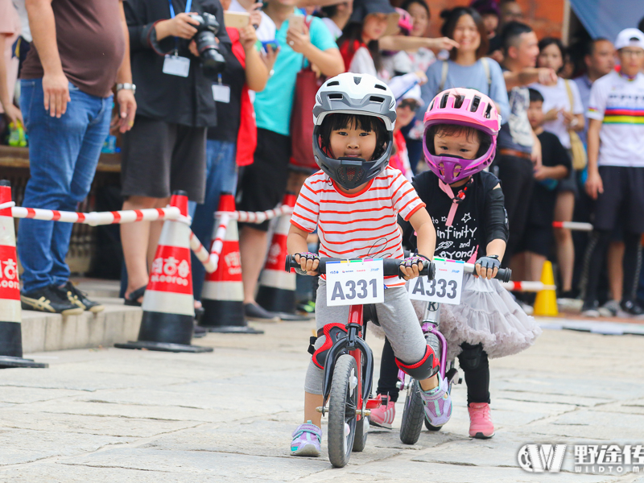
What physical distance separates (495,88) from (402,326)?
34.3 feet

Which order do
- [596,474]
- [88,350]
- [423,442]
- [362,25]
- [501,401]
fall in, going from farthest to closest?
[362,25]
[88,350]
[501,401]
[423,442]
[596,474]

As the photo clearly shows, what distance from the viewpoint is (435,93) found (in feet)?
59.8

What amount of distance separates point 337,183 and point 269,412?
67.0 inches

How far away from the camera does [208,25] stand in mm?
12867

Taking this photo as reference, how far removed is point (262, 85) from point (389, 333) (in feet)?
22.1

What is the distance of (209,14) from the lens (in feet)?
43.9

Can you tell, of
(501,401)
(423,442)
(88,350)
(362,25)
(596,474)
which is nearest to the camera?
(596,474)

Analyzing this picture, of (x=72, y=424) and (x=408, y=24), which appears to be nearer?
(x=72, y=424)

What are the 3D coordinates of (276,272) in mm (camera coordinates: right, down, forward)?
(-365, 249, 16984)

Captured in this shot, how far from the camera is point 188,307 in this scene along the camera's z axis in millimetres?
12906

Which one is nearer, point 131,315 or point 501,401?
point 501,401

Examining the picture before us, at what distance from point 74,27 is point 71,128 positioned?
1.97 ft

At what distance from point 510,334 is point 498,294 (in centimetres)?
32

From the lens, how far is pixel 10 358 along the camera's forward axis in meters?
10.6

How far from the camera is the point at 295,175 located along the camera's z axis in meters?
17.0

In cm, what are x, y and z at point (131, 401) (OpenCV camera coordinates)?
(-82, 69, 913)

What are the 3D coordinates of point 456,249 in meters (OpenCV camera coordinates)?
(0.58, 0.04, 9.04)

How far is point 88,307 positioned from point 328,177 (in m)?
4.90

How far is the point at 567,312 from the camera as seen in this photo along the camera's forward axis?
22.3 m

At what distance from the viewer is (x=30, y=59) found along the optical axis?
460 inches

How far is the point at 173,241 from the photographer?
12867 millimetres

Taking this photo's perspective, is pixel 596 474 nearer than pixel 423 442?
Yes
